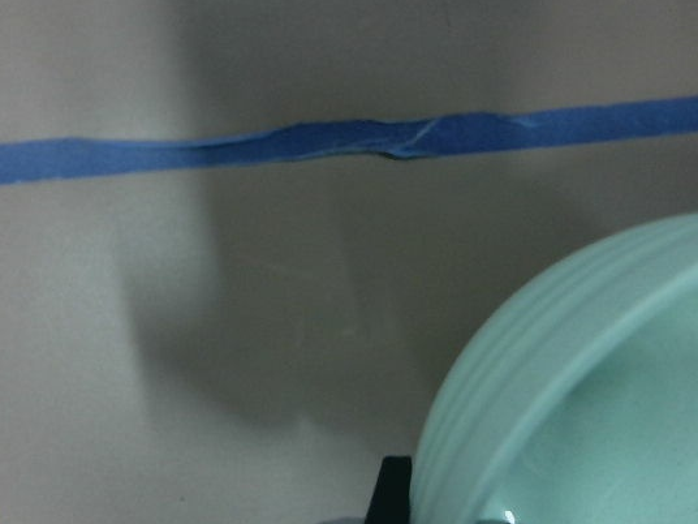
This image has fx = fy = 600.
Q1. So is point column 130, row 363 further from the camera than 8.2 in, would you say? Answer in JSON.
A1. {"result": false}

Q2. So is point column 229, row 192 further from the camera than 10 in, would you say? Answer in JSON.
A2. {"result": false}

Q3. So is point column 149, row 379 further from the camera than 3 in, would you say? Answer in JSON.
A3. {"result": true}

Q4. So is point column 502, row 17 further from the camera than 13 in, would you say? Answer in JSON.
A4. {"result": false}

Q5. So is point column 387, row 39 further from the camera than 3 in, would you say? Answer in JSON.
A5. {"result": true}

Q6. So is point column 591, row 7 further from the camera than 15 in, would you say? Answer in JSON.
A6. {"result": false}

